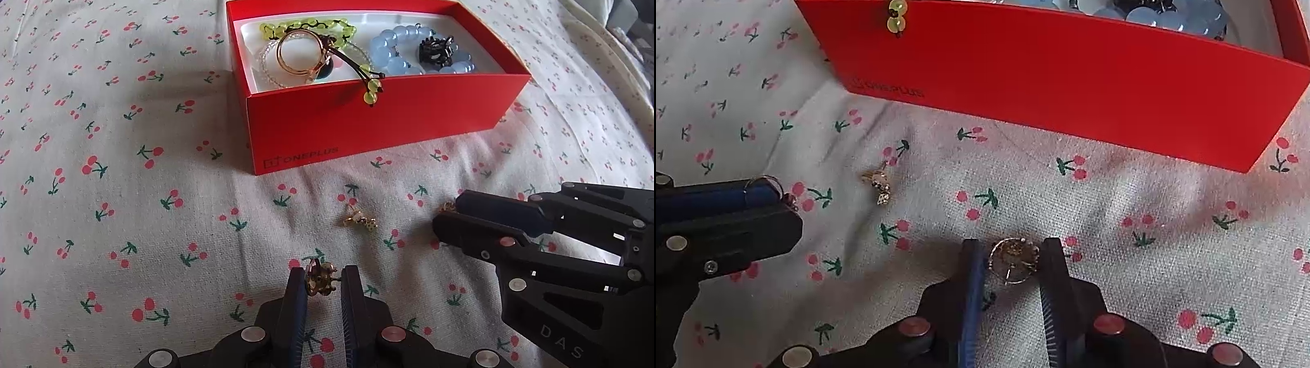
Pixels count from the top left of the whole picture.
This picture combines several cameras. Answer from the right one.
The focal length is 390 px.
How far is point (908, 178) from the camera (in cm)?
14.3
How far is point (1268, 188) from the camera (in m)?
0.121
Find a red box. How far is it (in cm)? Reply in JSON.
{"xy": [1089, 80], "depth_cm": 11.8}
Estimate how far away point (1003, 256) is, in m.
0.124
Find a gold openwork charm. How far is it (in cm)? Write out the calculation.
Position in the image: (1014, 260)
Edges: (997, 275), (1032, 241)
Size in the image = sqrt((1032 - 997)^2 + (275 - 241)^2) = 49 px
Real size ≈ 1.6 cm
Distance = focal length * real size / size in the image = 390 * 1.6 / 49 = 12.7 cm
